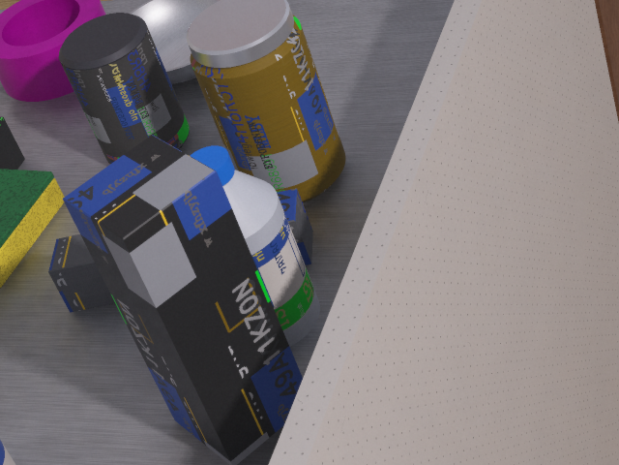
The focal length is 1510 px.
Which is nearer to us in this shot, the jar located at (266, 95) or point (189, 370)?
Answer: The closer one is point (189, 370).
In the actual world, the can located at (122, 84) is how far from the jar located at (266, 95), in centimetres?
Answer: 15.9 cm
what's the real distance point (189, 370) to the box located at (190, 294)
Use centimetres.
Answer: About 5.0 cm.
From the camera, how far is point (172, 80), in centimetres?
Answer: Roughly 128.3 cm.
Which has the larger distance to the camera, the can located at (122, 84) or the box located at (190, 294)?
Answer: The can lies farther out.
